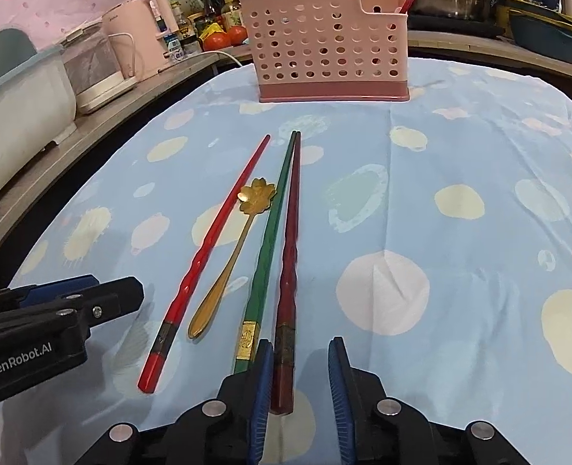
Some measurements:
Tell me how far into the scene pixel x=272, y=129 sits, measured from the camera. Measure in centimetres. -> 29.9
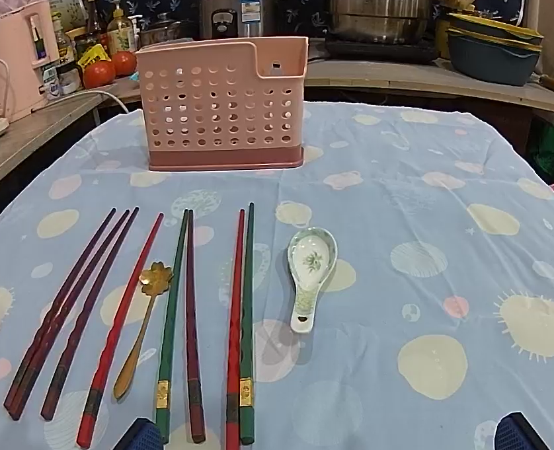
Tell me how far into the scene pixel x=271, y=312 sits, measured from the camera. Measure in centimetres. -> 27.3
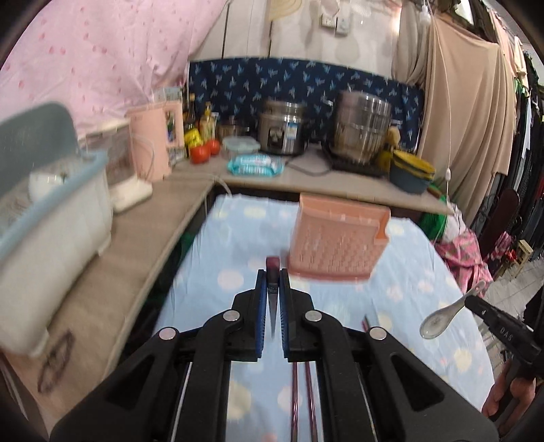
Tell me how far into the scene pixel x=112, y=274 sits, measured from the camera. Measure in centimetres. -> 28.1
